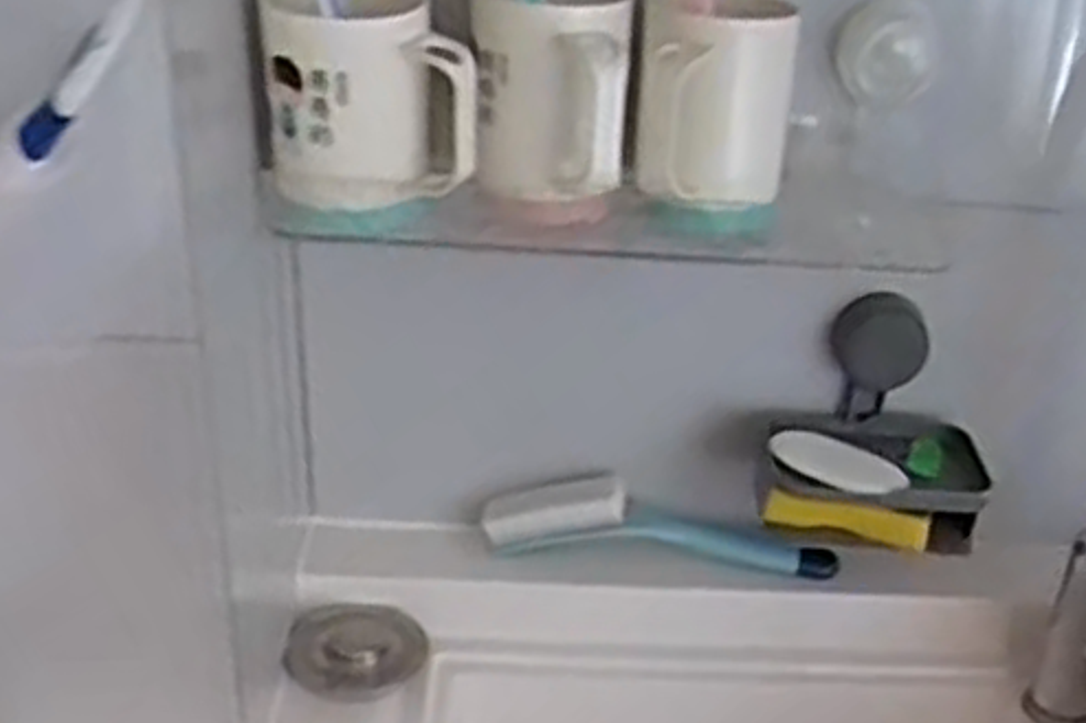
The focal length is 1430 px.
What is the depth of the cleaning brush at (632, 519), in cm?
93.2
